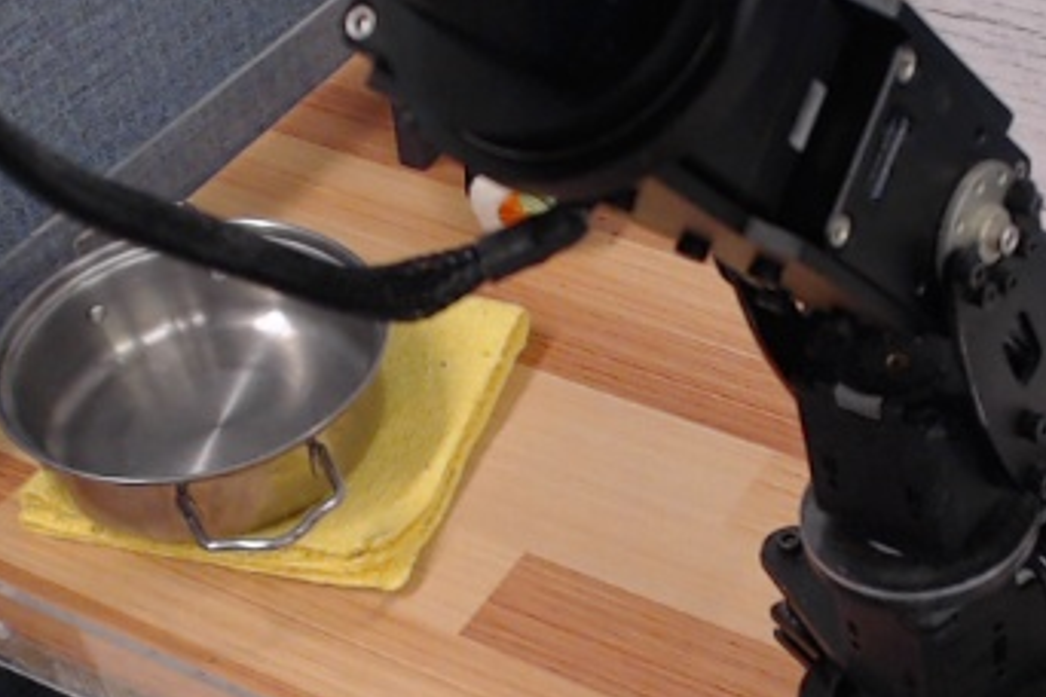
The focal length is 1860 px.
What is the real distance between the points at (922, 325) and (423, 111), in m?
0.080
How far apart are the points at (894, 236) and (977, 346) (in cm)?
2.6
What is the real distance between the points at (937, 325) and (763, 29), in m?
0.078
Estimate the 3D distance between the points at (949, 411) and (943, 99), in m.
0.054
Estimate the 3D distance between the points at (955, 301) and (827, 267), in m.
0.030
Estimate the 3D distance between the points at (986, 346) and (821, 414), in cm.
3.8
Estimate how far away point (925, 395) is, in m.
0.278
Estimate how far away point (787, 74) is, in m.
0.217
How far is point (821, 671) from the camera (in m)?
0.364
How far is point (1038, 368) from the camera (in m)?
0.280
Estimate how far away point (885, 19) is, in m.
0.226
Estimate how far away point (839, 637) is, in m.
0.350
